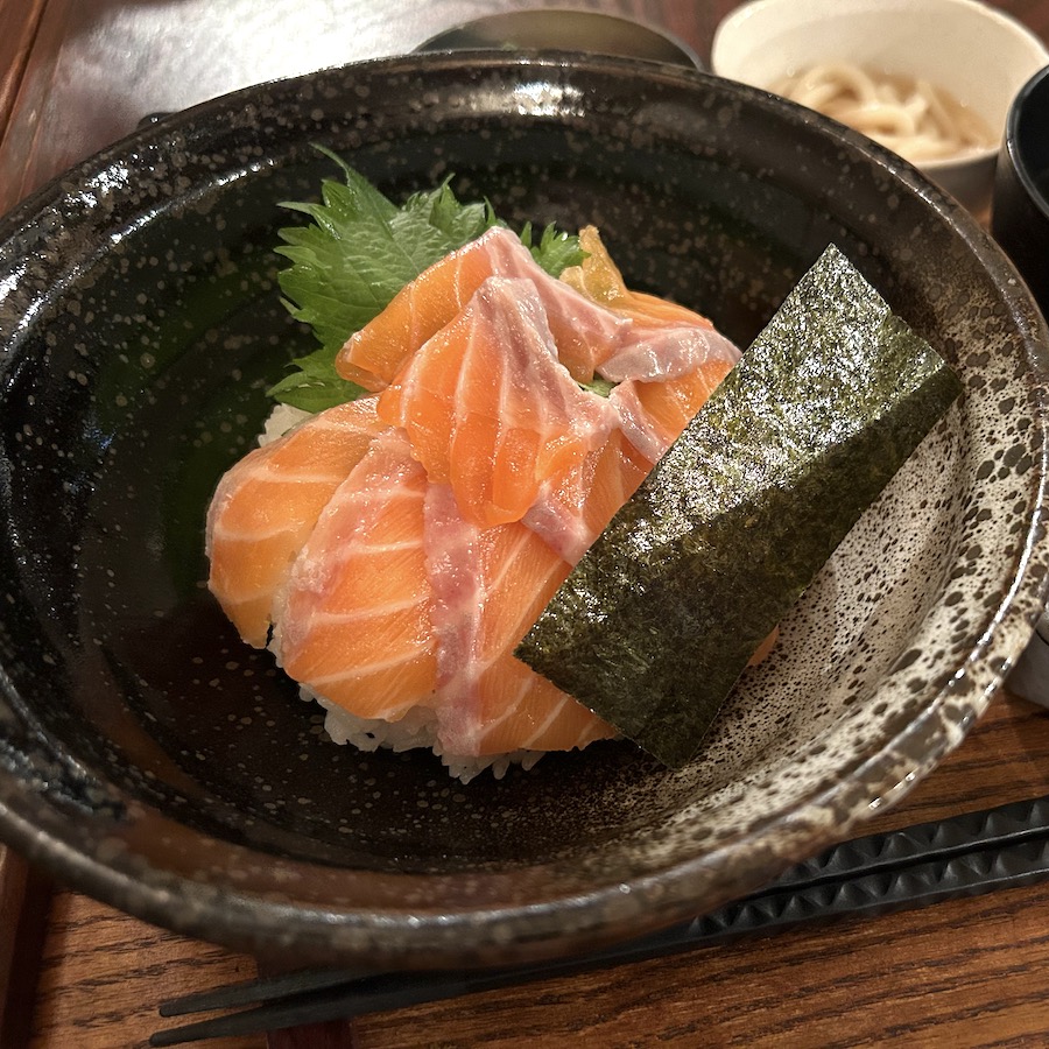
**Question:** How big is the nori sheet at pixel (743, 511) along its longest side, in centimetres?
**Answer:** 10.1 cm

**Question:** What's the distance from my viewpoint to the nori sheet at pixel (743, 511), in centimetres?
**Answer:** 24.1 cm

